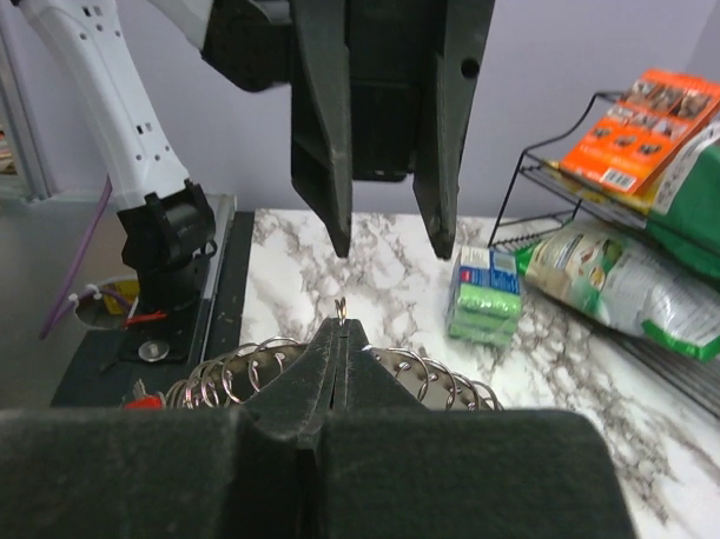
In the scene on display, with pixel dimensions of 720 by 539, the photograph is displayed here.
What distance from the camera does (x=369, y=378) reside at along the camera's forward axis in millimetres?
94

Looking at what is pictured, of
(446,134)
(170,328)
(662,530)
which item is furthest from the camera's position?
(170,328)

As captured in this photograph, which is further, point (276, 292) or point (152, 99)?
point (152, 99)

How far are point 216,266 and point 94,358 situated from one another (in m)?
0.196

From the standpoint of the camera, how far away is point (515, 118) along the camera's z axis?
0.776 meters

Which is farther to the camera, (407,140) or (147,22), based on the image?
(147,22)

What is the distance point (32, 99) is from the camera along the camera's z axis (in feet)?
2.190

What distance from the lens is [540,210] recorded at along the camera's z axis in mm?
883

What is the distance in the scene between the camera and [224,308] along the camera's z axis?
56.7 centimetres

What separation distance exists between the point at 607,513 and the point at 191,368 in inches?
19.39

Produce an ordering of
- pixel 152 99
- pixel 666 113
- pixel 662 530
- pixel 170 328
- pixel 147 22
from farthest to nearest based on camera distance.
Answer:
pixel 152 99
pixel 147 22
pixel 666 113
pixel 170 328
pixel 662 530

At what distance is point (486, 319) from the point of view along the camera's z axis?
0.535 m

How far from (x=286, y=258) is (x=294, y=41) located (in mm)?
494

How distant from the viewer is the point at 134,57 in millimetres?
660

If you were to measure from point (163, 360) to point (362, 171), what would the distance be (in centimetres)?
34.7

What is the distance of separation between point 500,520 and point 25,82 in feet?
2.760

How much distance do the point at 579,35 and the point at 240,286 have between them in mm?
640

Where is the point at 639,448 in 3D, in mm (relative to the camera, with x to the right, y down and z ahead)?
(280, 180, 458)

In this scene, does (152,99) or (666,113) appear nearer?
(666,113)

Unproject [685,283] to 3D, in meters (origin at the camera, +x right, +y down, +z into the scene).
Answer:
(0.367, 0.015, 0.515)

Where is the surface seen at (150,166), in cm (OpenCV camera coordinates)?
(-20.3, -10.0, 44.6)

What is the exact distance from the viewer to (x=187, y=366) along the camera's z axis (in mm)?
479

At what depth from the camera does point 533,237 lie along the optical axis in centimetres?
79.0
